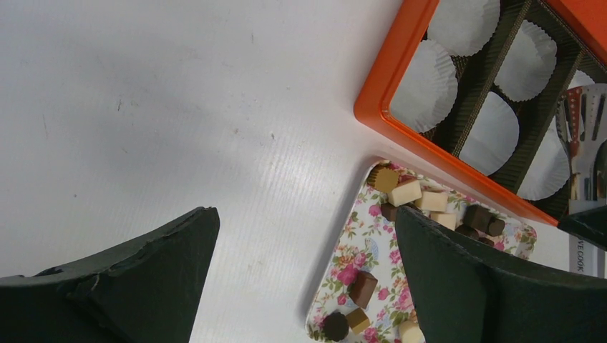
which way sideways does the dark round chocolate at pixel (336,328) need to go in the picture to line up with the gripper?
left
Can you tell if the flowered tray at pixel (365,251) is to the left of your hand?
No.
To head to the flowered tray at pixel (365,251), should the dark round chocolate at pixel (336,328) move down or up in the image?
up
